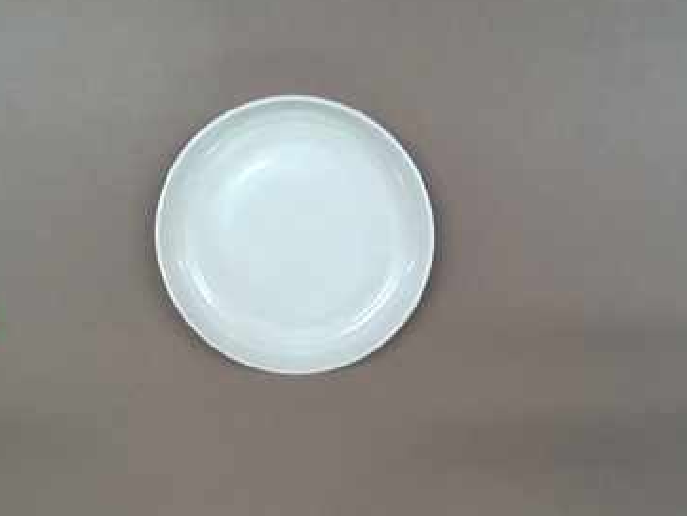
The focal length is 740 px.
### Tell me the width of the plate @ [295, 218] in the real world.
197 mm

